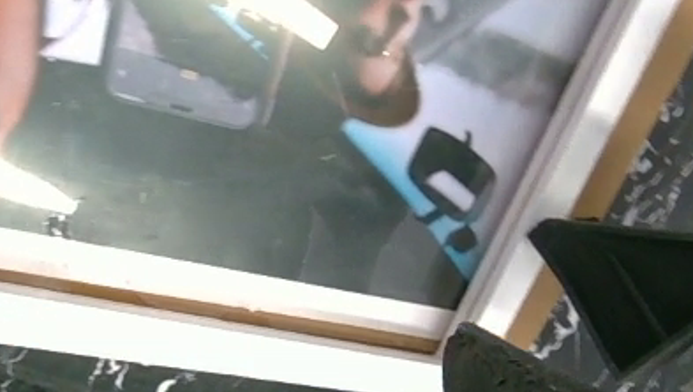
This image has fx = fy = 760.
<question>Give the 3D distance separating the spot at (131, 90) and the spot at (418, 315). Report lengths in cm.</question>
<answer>It comes to 18.5 centimeters.</answer>
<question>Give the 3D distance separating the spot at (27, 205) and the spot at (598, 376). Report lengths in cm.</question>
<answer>It comes to 35.5 centimeters.</answer>
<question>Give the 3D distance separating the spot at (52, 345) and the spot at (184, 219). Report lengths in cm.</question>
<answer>It comes to 7.3 centimeters.</answer>
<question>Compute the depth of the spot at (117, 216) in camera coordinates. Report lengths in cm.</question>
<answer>It's roughly 28.9 centimeters from the lens.</answer>
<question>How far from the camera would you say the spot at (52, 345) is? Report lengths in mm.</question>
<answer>289 millimeters.</answer>
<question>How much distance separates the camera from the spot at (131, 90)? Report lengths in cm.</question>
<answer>It's roughly 27.4 centimeters from the lens.</answer>
